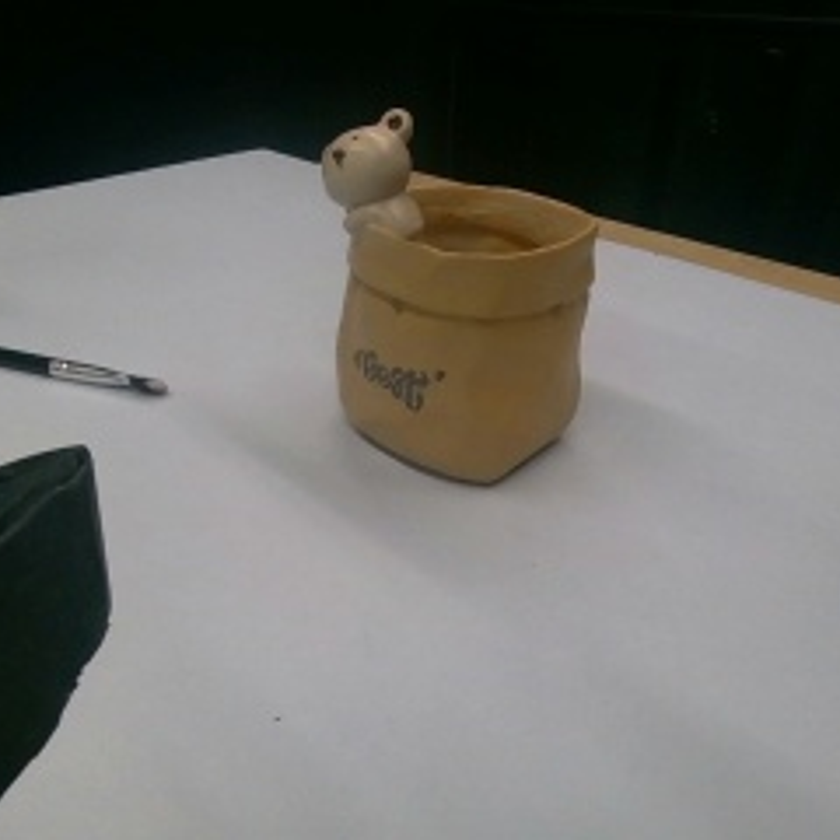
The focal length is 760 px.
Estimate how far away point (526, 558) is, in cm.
21.7
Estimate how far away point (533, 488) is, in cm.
24.6
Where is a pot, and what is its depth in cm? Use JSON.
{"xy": [467, 330], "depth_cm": 21.8}
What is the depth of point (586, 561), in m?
0.215
